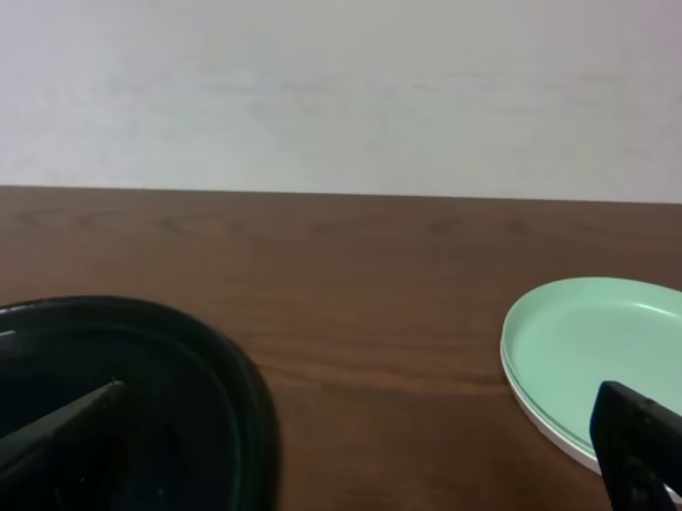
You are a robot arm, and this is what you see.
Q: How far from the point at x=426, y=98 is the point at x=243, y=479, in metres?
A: ~0.447 metres
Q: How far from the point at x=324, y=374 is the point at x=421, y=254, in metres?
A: ~0.190 metres
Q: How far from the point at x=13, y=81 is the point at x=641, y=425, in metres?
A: ~0.772 metres
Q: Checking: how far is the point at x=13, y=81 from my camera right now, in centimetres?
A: ~61.9 centimetres
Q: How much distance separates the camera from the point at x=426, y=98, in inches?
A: ~21.2 inches
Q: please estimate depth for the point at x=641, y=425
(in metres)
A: ~0.077 metres
